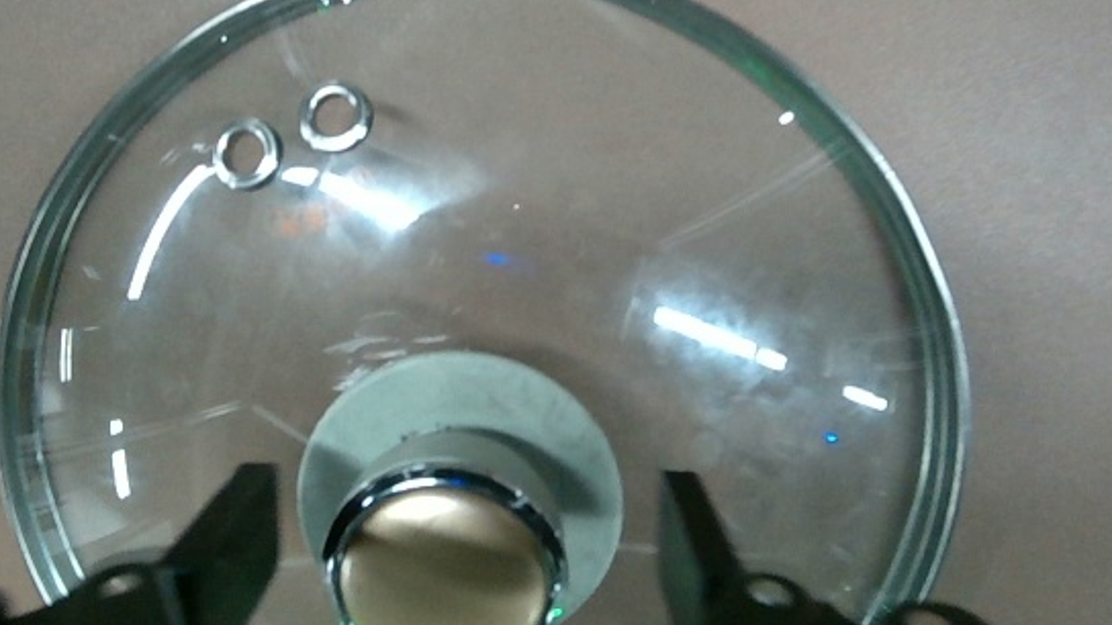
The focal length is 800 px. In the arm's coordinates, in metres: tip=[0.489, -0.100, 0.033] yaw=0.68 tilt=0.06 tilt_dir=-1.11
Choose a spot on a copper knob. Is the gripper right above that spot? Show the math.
Copper knob: pixel (446, 583)
Going straight down, the gripper lands at: (467, 524)
Offset right in the picture ≈ -0.002 m
Offset up in the picture ≈ -0.001 m
Picture right, in the arm's axes = (cos(yaw), sin(yaw)) = (cos(0.68), sin(0.68)) = (0.778, 0.629)
Picture up, in the arm's axes = (-sin(yaw), cos(yaw)) = (-0.629, 0.778)
Move = offset right × picture right + offset up × picture up = -0.002 × (0.778, 0.629) + (-0.001) × (-0.629, 0.778) = (-0.001, -0.002) m
Target = tip + move = (0.489, -0.100) + (-0.001, -0.002) = (0.488, -0.102) m
Distance to move = √((-0.001)² + (-0.002)²) = 0.002 m
Lined up (within 0.02 m)? 0.002 < 0.02, so yes
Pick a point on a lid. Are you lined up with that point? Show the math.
Lid: pixel (471, 217)
Going straight down, the gripper lands at: (467, 524)
Offset right in the picture ≈ 0.000 m
Offset up in the picture ≈ 0.059 m
Picture right, in the arm's axes = (cos(yaw), sin(yaw)) = (cos(0.68), sin(0.68)) = (0.778, 0.629)
Picture up, in the arm's axes = (-sin(yaw), cos(yaw)) = (-0.629, 0.778)
Move = offset right × picture right + offset up × picture up = 0.000 × (0.778, 0.629) + 0.059 × (-0.629, 0.778) = (-0.037, 0.046) m
Target = tip + move = (0.489, -0.100) + (-0.037, 0.046) = (0.452, -0.054) m
Distance to move = √((-0.037)² + 0.046²) = 0.059 m
Lined up (within 0.02 m)? 0.059 ≥ 0.02, so no
